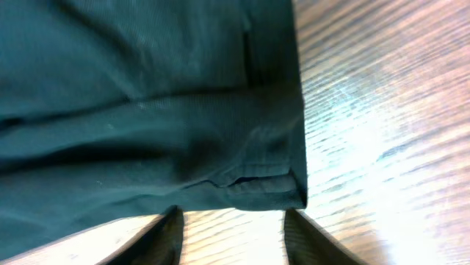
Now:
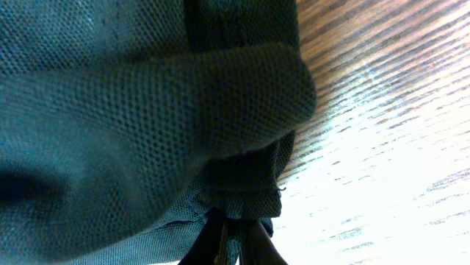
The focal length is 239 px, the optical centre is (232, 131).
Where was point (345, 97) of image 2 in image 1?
[327, 100]
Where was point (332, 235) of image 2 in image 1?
[323, 190]
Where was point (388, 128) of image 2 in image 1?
[353, 118]
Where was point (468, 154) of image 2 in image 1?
[400, 134]
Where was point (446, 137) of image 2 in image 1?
[386, 124]
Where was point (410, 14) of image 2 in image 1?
[358, 57]
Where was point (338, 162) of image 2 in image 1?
[325, 139]
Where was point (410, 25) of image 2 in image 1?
[359, 63]
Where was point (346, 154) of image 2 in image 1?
[329, 134]
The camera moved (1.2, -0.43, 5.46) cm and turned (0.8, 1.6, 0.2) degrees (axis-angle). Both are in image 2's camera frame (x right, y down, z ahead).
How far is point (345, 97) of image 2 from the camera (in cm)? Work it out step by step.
Match in image 1: (327, 100)
Lens distortion: small
Corrected for the turn = (327, 100) rotated by (-0.8, -1.6, -0.2) degrees = (319, 103)
Parallax in x = 319 - 345 = -26 px
Pixels from centre = 319 - 232 = 87 px
Depth = (focal length × move right - pixels from centre × move ahead) / parallax = (239 × 1.2 - 87 × 5.46) / (-26) = (286.8 - 475.02) / (-26) = -188.22 / (-26) = 7.2 cm
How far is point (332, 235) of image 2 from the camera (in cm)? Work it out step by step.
Match in image 1: (323, 190)
Lens distortion: small
Corrected for the turn = (323, 190) rotated by (-0.8, -1.6, -0.2) degrees = (316, 193)
Parallax in y = 193 - 235 = -42 px
Pixels from centre = 193 - 131 = 62 px
Depth = (focal length × move down - pixels from centre × move ahead) / parallax = (239 × (-0.43) - 62 × 5.46) / (-42) = (-102.77 - 338.52) / (-42) = -441.29 / (-42) = 10.5 cm
